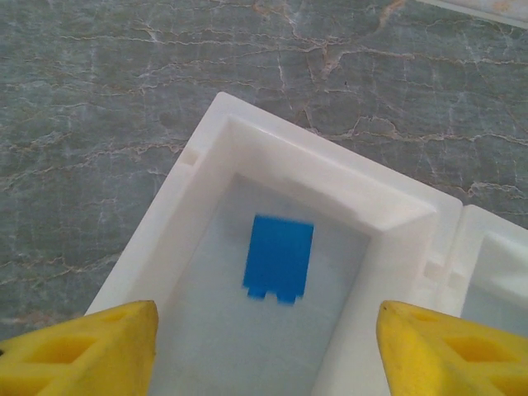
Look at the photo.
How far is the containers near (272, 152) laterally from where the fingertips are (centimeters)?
right 0.2
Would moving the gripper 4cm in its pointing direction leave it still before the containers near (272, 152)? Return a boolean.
true
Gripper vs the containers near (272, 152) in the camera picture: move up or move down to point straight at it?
up
